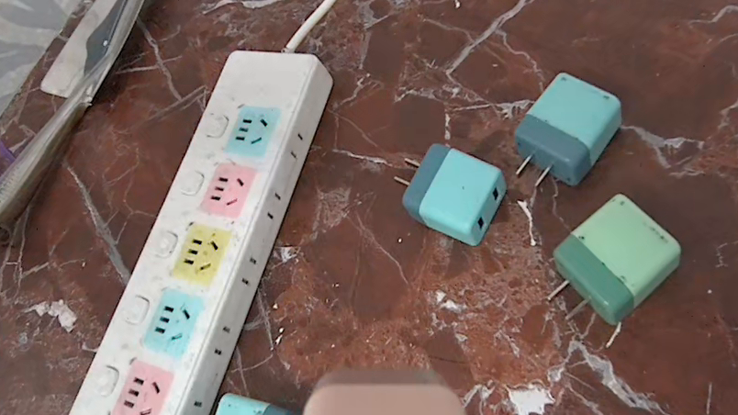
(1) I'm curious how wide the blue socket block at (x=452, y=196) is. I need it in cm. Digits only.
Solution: 4.9
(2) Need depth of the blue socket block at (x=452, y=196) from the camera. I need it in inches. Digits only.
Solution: 13.6
